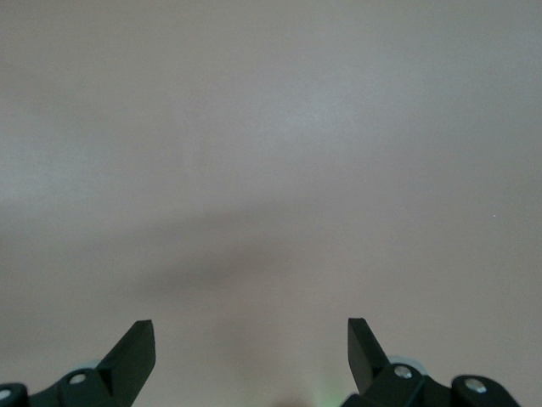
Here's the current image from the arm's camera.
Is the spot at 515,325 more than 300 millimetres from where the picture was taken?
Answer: yes
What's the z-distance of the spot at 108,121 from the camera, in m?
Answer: 0.621 metres
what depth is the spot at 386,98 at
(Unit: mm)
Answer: 601 millimetres
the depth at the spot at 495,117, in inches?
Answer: 23.7 inches
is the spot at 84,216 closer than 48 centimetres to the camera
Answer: no
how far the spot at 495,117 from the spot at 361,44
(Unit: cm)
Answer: 28.5 centimetres
